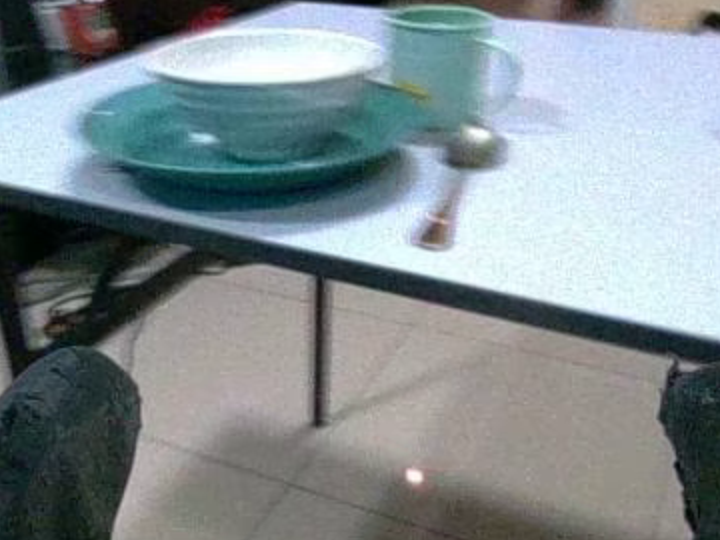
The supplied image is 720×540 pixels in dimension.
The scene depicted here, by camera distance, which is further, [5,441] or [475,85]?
[475,85]

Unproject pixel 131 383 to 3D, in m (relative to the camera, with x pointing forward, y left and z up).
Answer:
(0.098, 0.028, -0.014)

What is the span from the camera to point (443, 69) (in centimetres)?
59.9

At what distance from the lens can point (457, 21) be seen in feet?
2.113

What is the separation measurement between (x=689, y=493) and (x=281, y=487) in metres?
1.157

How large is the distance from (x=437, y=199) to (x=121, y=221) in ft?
0.643

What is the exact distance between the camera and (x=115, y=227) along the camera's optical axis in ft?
1.653

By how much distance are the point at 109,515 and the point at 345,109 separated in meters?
0.454

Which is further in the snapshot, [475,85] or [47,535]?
[475,85]

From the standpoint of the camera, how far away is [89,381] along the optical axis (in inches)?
3.44

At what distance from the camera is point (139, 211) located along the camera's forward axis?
1.613ft

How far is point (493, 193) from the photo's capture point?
0.528 meters

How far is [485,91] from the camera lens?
62.7 centimetres

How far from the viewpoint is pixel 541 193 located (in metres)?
0.530

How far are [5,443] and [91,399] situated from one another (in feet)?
0.051

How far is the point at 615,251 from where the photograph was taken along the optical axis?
0.457 meters

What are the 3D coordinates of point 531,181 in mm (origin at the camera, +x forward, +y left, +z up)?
(550, -114, 59)

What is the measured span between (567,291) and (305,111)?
196 mm

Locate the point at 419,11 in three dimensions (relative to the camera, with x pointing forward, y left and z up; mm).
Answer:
(646, -45, 199)

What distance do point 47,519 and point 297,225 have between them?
40.9 centimetres
